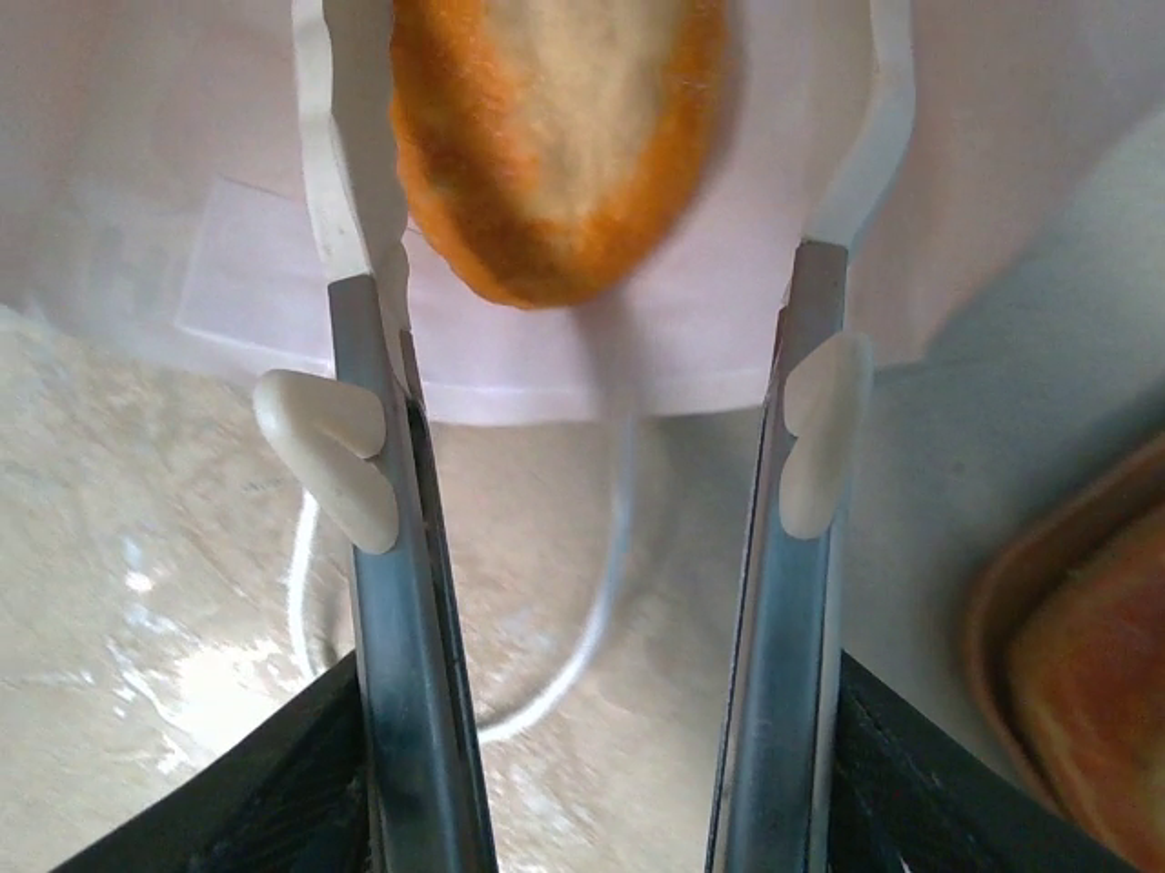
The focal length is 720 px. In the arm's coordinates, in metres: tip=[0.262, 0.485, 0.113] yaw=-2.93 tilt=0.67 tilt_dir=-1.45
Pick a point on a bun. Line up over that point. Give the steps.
Bun: at (547, 148)
Where the gripper would land: (568, 619)
Gap right in the picture ≈ -0.007 m
Gap up in the picture ≈ 0.108 m
Picture right, in the arm's axes = (cos(yaw), sin(yaw)) = (cos(-2.93), sin(-2.93)) = (-0.978, -0.210)
Picture up, in the arm's axes = (-sin(yaw), cos(yaw)) = (0.210, -0.978)
Move = gap right * picture right + gap up * picture up = -0.007 * (-0.978, -0.210) + 0.108 * (0.210, -0.978) = (0.030, -0.104) m
New position = tip + move = (0.262, 0.485) + (0.030, -0.104) = (0.292, 0.381) m
Length of the move = sqrt(0.030^2 + (-0.104)^2) = 0.108 m
Lined up before the move (within 0.02 m)? 0.108 >= 0.02, so no
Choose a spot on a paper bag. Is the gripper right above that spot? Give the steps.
Paper bag: at (164, 164)
Where the gripper would land: (568, 619)
Gap right in the picture ≈ -0.119 m
Gap up in the picture ≈ 0.131 m
Picture right, in the arm's axes = (cos(yaw), sin(yaw)) = (cos(-2.93), sin(-2.93)) = (-0.978, -0.210)
Picture up, in the arm's axes = (-sin(yaw), cos(yaw)) = (0.210, -0.978)
Move = gap right * picture right + gap up * picture up = -0.119 * (-0.978, -0.210) + 0.131 * (0.210, -0.978) = (0.144, -0.103) m
New position = tip + move = (0.262, 0.485) + (0.144, -0.103) = (0.406, 0.382) m
Length of the move = sqrt(0.144^2 + (-0.103)^2) = 0.177 m
Lined up (within 0.02 m)? 0.177 >= 0.02, so no
